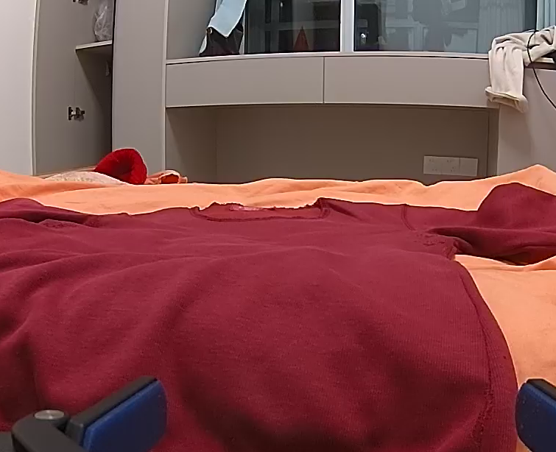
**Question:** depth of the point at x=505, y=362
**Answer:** 234 mm

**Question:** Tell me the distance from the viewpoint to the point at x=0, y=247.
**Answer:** 412 mm

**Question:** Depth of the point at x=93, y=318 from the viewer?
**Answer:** 310 mm

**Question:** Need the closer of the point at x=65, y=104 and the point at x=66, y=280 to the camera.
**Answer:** The point at x=66, y=280

